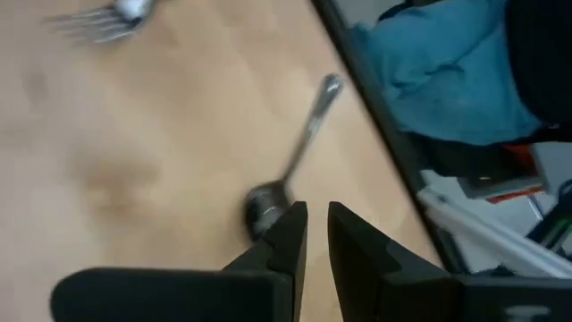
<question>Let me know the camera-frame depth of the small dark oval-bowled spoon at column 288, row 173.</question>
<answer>It's roughly 24 cm from the lens.</answer>
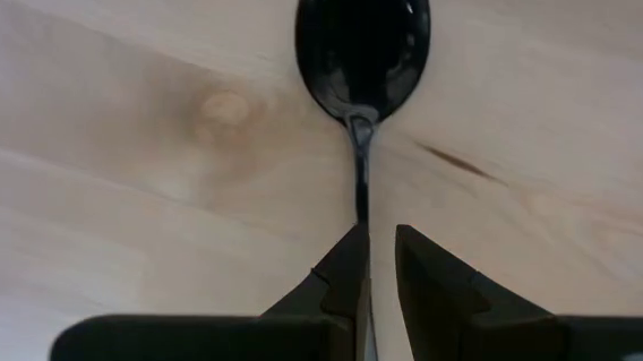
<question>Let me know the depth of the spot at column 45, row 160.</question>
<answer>It's roughly 14 cm from the lens.</answer>
